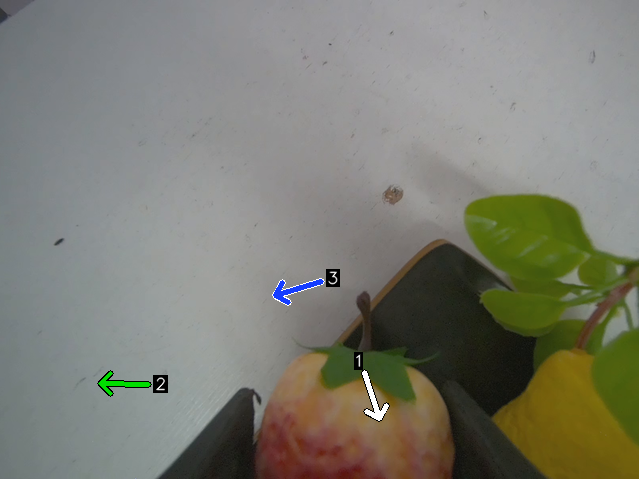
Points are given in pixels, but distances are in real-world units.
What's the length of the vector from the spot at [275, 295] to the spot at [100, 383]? Around 9.7 cm.
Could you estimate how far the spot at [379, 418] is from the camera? Around 6.5 cm.
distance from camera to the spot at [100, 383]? Around 13.6 cm.
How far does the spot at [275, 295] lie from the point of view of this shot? Around 14.3 cm.
